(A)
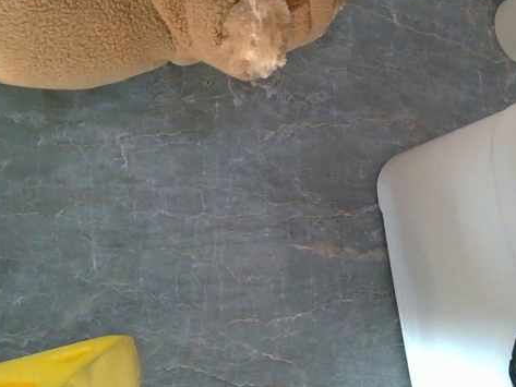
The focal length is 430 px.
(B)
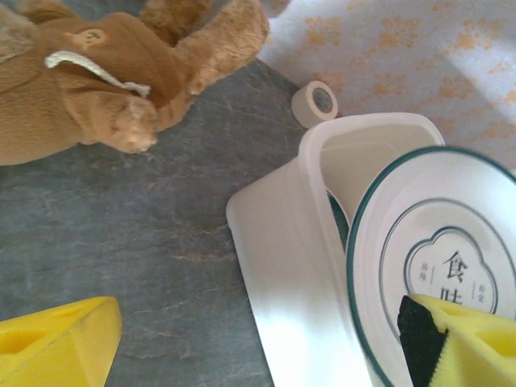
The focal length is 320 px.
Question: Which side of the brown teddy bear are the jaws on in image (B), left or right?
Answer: right

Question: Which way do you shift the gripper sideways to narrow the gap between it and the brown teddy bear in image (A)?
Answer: left

